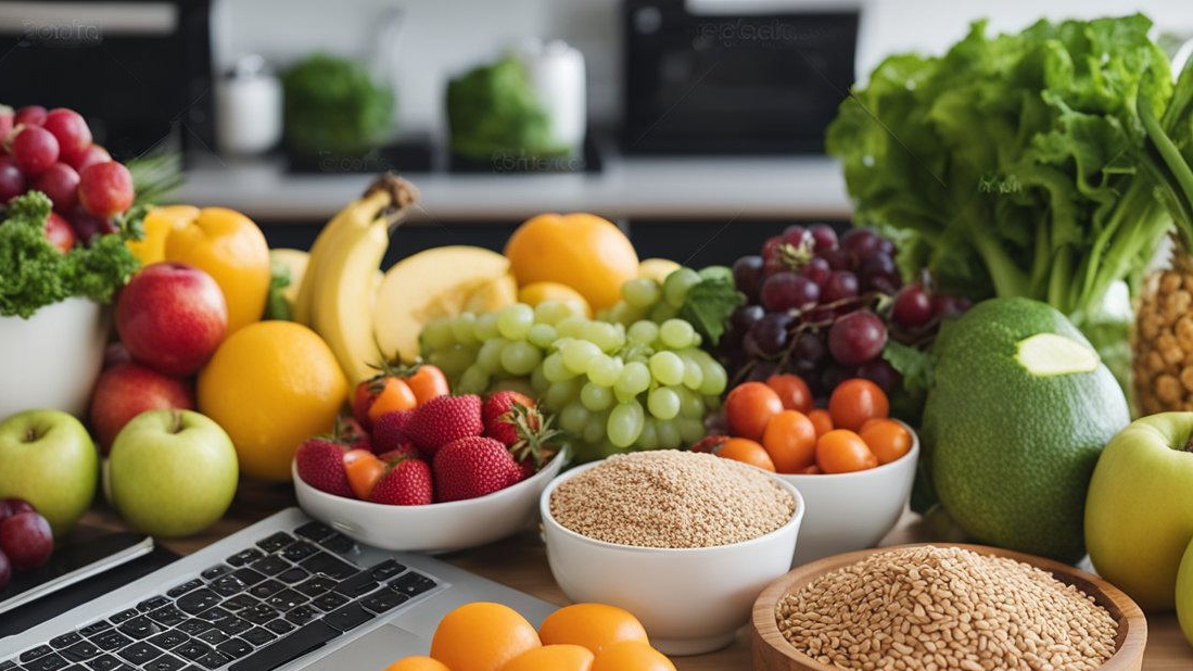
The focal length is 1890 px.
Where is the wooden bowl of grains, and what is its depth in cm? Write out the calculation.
Position in the image: (948, 654)
Endpoints: (754, 646), (1140, 662)
Apparent size = √((1140 − 754)² + (662 − 646)²) = 386 px
True size ≈ 18.8 cm
Depth = focal length × true size ÷ apparent size = 1890 × 18.8 ÷ 386 = 92.1 cm
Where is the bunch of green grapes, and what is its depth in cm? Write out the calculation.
Position in the image: (587, 372)
Endpoints: (421, 336), (720, 402)
Apparent size = √((720 − 421)² + (402 − 336)²) = 306 px
True size ≈ 18.9 cm
Depth = focal length × true size ÷ apparent size = 1890 × 18.9 ÷ 306 = 116.7 cm
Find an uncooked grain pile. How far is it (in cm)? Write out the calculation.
Position in the image: (948, 622)
Endpoints: (776, 609), (1114, 633)
Apparent size = √((1114 − 776)² + (633 − 609)²) = 339 px
True size ≈ 16.8 cm
Depth = focal length × true size ÷ apparent size = 1890 × 16.8 ÷ 339 = 93.7 cm
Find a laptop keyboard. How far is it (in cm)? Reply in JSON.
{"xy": [204, 636], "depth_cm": 100.9}
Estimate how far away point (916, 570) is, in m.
0.956
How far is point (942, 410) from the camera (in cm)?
111.1
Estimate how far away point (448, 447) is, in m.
1.102
